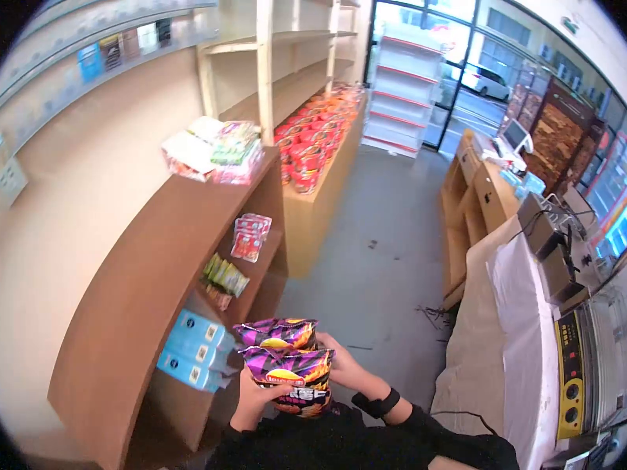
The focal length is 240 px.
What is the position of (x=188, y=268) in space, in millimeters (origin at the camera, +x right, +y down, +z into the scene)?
(-301, 77, 520)

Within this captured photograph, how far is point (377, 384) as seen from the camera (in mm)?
345

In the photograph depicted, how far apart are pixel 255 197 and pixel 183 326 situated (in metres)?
0.64

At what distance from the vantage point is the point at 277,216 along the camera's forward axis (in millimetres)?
1164

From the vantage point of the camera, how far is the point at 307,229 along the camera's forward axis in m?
1.25

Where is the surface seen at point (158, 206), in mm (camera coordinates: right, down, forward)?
(-491, -96, 645)

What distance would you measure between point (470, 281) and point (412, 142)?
2.02 meters

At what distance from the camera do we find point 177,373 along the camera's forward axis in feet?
2.09

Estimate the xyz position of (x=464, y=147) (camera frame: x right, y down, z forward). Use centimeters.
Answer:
(118.0, -70.5, 153.3)

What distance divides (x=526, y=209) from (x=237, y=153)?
1.16m

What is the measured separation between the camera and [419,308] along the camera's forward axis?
145.3 cm

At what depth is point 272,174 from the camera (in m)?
0.95

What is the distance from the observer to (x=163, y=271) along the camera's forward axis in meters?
0.50

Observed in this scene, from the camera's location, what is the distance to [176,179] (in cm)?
73.3

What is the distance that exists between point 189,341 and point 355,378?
0.65 m

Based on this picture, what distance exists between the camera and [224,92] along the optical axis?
3.115 feet

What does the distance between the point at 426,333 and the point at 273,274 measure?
1066 mm
